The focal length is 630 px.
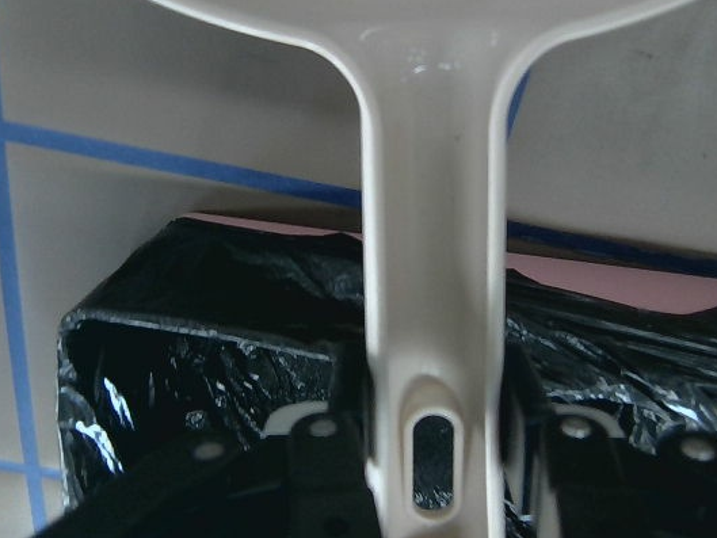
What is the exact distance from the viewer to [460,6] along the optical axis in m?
0.145

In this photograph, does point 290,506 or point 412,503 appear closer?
point 290,506

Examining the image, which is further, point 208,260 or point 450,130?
point 208,260

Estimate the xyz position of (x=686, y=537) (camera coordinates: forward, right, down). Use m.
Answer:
(0.101, 0.053, 0.044)

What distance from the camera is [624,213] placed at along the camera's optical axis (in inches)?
11.83

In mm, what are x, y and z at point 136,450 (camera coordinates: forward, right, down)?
(278, -96, 78)

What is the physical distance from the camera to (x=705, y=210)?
0.977 feet

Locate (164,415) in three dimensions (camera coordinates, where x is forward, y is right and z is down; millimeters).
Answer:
(270, -81, 61)

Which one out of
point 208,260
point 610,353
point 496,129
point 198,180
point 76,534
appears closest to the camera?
point 76,534

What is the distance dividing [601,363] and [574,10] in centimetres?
16.0

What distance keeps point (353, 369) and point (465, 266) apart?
35mm

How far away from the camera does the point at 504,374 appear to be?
0.140 metres

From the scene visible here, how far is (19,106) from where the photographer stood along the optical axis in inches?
11.68

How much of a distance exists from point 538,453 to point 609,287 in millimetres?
206

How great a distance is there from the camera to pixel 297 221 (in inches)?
12.34

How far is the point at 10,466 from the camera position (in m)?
0.390

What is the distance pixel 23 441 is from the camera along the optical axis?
0.381 meters

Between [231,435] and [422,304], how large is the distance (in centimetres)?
5.7

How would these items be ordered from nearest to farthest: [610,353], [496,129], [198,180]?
1. [496,129]
2. [610,353]
3. [198,180]

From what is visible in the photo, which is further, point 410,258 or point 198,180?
point 198,180

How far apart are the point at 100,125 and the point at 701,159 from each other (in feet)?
0.932

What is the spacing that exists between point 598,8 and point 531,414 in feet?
0.295

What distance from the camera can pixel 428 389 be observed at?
0.148 meters
